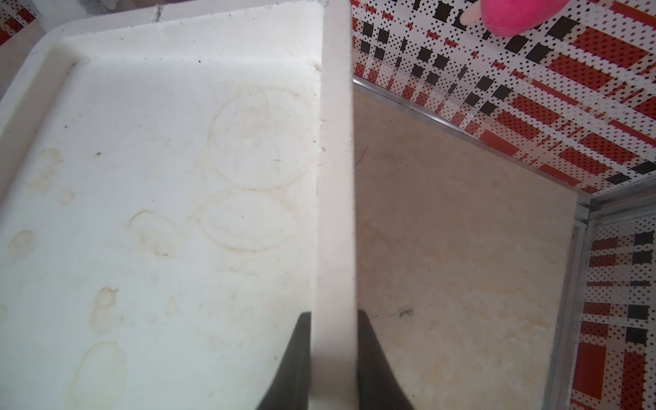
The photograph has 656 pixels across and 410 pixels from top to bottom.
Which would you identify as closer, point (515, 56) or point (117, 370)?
point (117, 370)

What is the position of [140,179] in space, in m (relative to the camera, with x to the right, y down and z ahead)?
(-0.107, -0.012, 0.130)

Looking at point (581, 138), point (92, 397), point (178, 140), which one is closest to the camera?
point (92, 397)

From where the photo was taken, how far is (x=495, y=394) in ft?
1.018

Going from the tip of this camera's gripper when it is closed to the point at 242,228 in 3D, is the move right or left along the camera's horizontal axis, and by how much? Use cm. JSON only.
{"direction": "left", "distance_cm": 4.6}

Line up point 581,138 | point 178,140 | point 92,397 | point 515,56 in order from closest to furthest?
point 92,397
point 178,140
point 515,56
point 581,138

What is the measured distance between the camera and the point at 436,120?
1.559 ft

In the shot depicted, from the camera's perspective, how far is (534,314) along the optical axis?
0.345 metres

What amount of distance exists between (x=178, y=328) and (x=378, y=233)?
0.312 metres

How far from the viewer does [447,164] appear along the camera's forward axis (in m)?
0.427

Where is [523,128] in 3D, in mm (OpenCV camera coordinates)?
(344, -121, 408)

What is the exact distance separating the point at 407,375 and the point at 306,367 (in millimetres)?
327

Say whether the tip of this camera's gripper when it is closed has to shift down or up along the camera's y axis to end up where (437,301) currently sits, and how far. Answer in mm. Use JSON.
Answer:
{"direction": "down", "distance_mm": 89}

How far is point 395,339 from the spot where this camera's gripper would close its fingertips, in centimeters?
28.6

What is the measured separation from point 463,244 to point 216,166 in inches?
15.08

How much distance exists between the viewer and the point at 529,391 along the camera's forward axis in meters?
0.313

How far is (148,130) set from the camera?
0.140m

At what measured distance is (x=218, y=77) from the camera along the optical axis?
14.9cm

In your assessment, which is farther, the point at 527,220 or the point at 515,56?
the point at 527,220

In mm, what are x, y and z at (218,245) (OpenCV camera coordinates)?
(-57, 21, 118)

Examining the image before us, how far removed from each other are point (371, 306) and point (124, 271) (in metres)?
0.303

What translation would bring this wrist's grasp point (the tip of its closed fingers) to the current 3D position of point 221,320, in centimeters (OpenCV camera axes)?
(-5.1, 0.1, 1.2)

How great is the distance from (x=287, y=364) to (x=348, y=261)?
0.037m

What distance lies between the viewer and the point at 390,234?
0.379 meters

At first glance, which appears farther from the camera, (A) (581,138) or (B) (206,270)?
(A) (581,138)

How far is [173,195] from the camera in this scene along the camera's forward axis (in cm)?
12.6

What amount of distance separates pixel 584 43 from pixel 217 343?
18.85 inches
